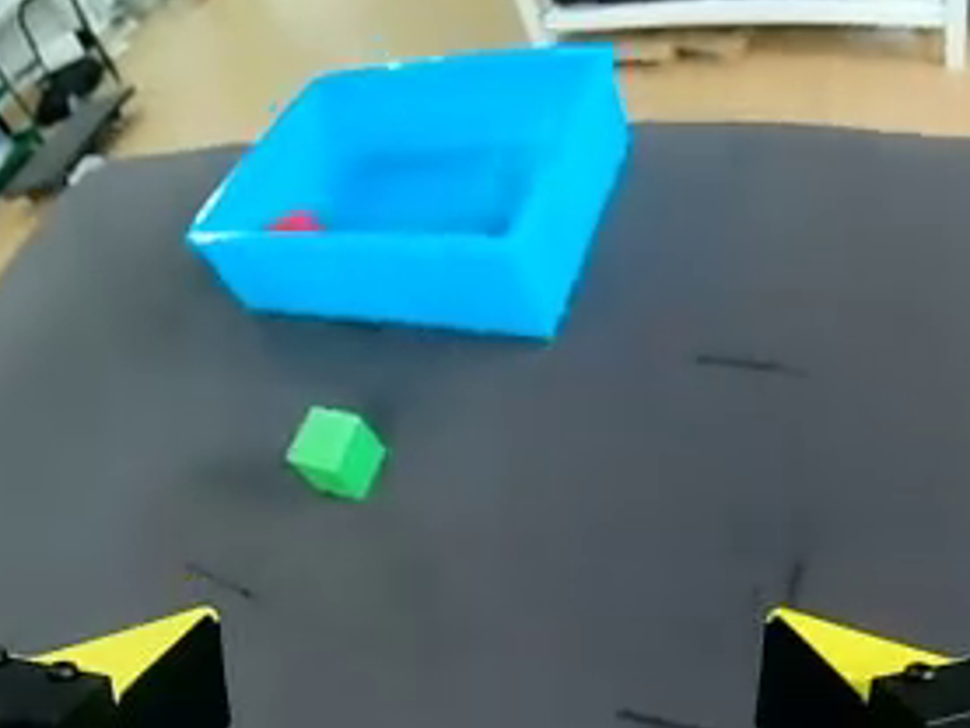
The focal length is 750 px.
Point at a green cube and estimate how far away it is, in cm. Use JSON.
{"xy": [334, 453], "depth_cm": 33.4}
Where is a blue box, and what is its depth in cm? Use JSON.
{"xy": [442, 183], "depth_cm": 47.9}
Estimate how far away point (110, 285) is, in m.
0.548
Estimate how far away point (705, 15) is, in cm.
165.0
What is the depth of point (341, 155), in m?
0.511
